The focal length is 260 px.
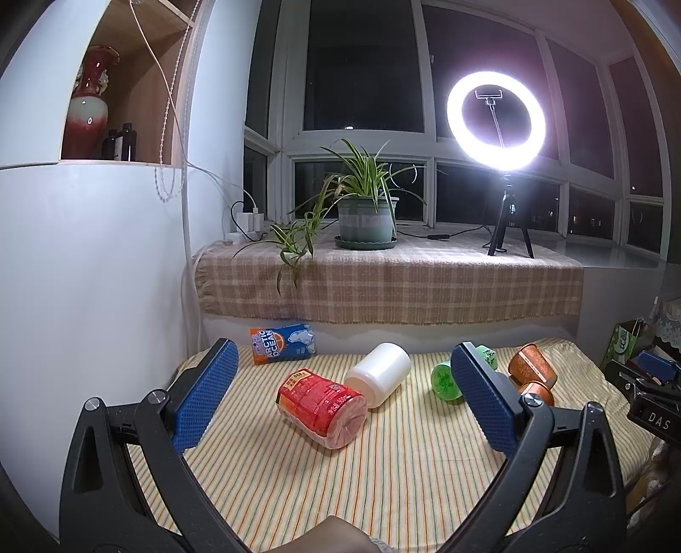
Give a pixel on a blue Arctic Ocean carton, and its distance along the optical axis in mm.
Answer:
[282,343], 462 mm

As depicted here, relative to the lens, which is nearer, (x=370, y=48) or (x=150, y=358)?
(x=150, y=358)

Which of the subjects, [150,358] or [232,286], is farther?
[232,286]

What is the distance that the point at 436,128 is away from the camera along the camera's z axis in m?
1.079

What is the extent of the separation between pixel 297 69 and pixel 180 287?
3.842ft

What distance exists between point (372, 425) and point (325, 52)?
1.524m

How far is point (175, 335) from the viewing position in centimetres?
45.3

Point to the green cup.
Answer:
[447,379]

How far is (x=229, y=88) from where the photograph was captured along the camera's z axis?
1.853ft

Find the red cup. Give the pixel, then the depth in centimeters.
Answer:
[321,406], 26.7 centimeters

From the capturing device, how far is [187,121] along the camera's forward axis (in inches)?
16.82

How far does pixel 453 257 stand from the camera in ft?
1.615

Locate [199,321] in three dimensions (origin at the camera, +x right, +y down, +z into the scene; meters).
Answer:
(-0.326, 0.120, 0.528)

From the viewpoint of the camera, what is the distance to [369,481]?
226 millimetres

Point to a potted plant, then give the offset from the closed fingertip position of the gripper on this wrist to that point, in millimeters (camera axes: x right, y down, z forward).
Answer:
(366, 217), offset (52, -146, 428)

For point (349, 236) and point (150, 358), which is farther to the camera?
point (349, 236)

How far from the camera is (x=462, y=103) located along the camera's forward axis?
0.498 meters

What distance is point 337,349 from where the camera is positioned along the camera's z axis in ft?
1.734

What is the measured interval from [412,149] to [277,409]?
3.798ft

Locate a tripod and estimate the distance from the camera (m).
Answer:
[496, 121], 0.483 m

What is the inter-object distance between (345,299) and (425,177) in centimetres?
89.6

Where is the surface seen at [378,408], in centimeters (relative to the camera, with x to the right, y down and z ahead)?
(5.4, 21.0, 35.4)
